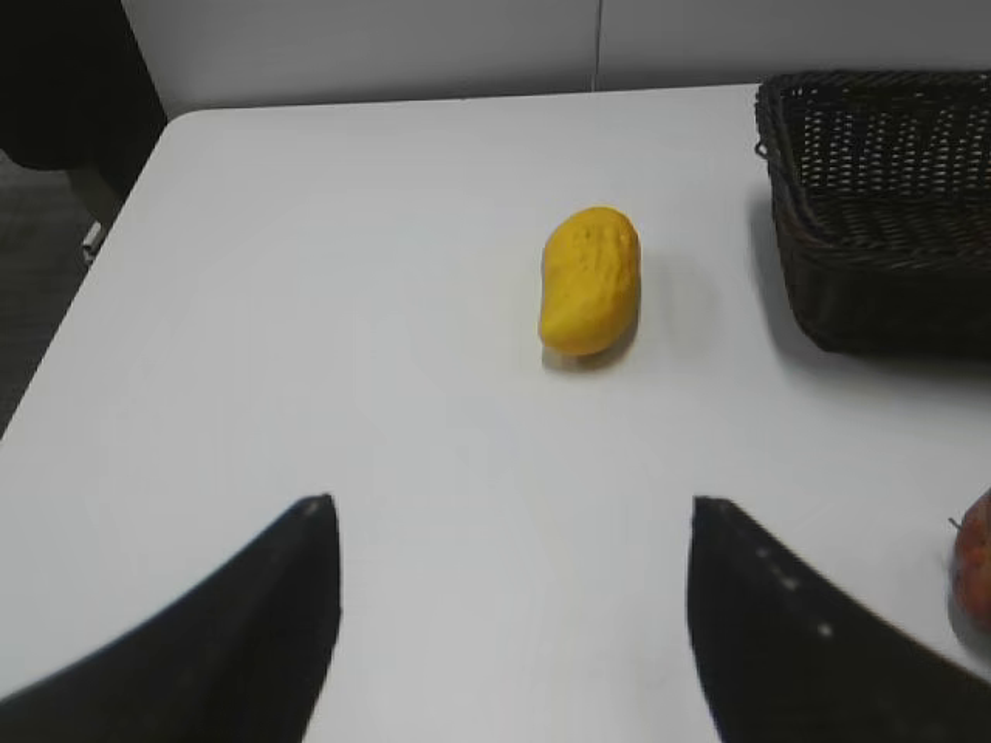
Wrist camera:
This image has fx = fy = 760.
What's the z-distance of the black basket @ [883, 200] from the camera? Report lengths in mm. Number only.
536

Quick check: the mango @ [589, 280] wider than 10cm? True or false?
False

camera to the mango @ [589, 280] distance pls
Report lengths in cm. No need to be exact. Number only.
44

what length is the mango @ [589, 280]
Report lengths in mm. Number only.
100

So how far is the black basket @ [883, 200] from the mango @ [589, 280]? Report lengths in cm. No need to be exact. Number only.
24

